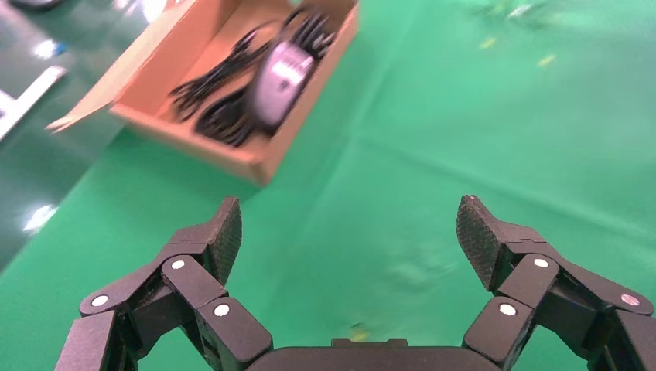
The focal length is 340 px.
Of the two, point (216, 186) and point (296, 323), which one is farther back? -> point (216, 186)
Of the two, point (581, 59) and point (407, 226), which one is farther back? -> point (581, 59)
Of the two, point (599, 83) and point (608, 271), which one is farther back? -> point (599, 83)
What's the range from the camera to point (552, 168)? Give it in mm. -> 323 millimeters
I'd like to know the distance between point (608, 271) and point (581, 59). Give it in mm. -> 234 millimeters
